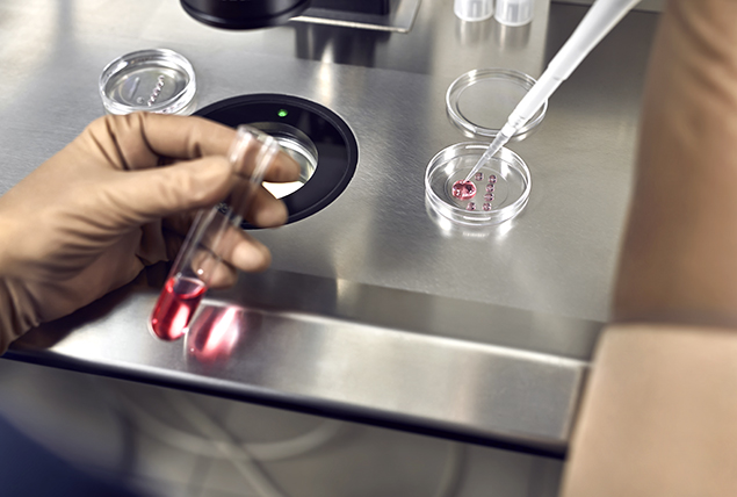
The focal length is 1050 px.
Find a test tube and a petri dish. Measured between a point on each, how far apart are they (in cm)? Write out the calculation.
Test tube: at (211, 235), depth ≈ 48.3 cm
Petri dish: at (485, 184), depth ≈ 56.7 cm
Offset across the image ≈ 13.9 cm
Depth offset = 56.7 - 48.3 = 8.4 cm
Total distance = √(offset across the image² + depth offset²) = √(13.9² + 8.4²) = 16.2 cm
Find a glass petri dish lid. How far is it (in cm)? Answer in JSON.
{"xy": [489, 101], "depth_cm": 60.1}
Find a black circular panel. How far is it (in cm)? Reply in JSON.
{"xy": [313, 128], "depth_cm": 59.7}
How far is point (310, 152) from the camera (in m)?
0.601
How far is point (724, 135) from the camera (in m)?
0.368
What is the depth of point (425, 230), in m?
0.543
